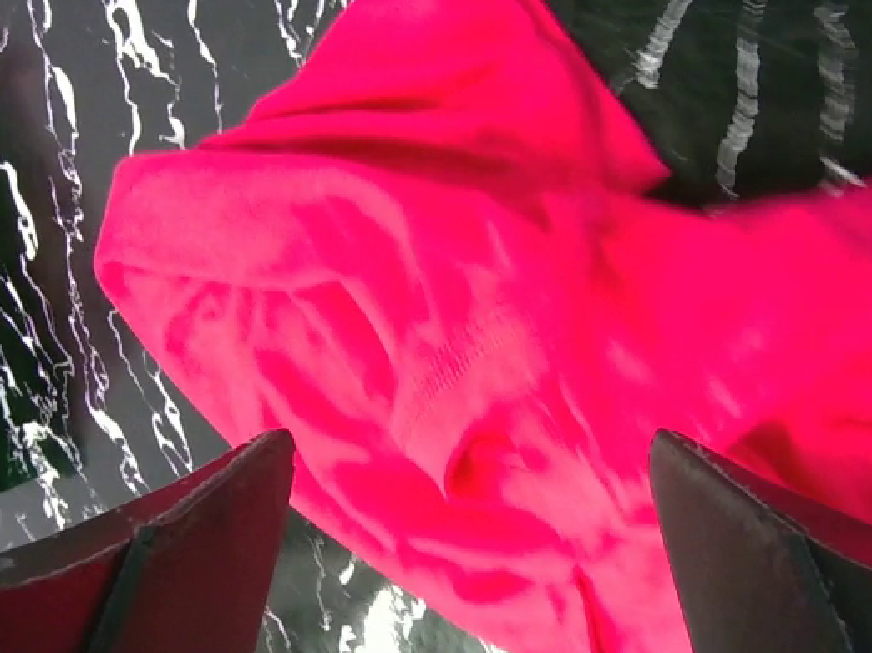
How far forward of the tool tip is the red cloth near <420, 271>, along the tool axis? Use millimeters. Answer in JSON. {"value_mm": 70}
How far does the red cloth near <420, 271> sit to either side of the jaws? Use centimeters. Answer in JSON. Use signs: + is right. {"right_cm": -1.5}
